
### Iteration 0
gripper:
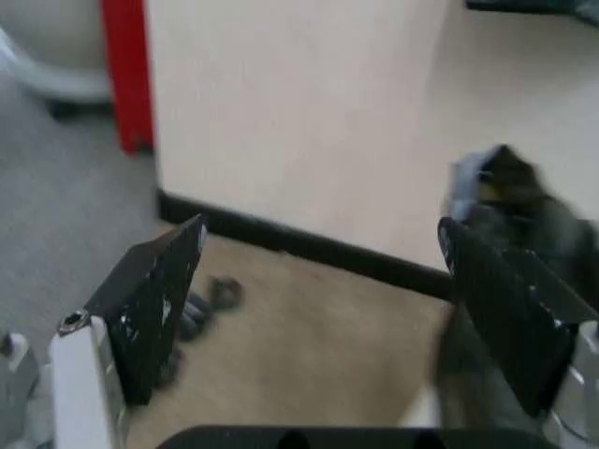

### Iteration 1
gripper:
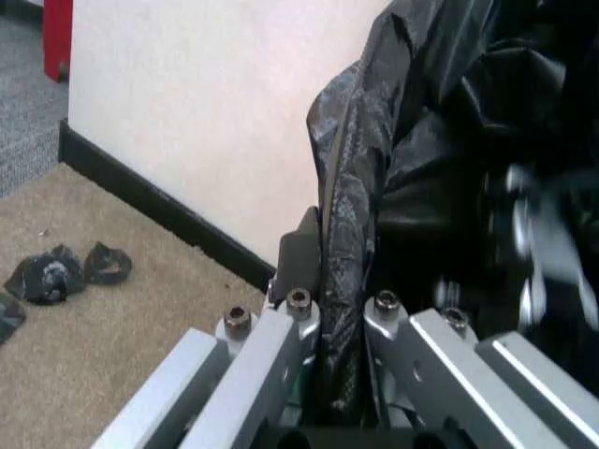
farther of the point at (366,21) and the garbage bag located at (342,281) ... point at (366,21)
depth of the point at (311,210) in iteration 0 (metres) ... 0.59
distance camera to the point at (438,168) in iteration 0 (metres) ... 0.52
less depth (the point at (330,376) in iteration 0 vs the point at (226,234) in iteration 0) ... point at (330,376) in iteration 0
